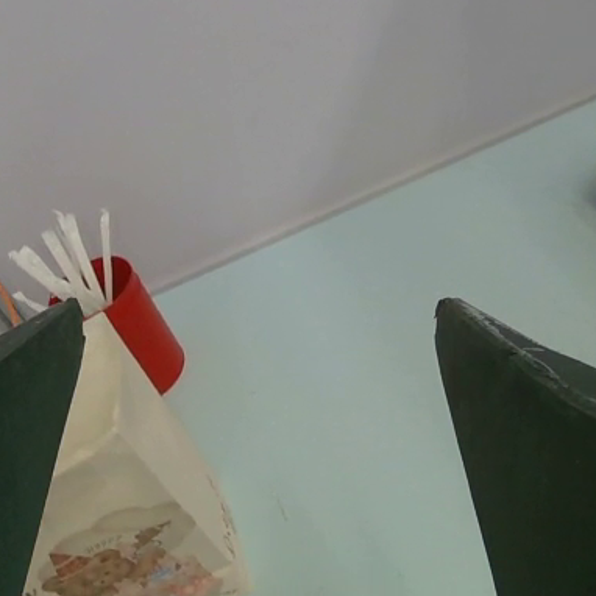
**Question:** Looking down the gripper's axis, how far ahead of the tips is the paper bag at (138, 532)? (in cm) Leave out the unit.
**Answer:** 3.2

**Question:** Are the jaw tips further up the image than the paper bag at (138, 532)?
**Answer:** yes

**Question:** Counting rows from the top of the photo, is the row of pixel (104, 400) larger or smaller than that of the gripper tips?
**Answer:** larger

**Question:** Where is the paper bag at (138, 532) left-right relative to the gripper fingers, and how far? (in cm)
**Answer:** left by 8.6

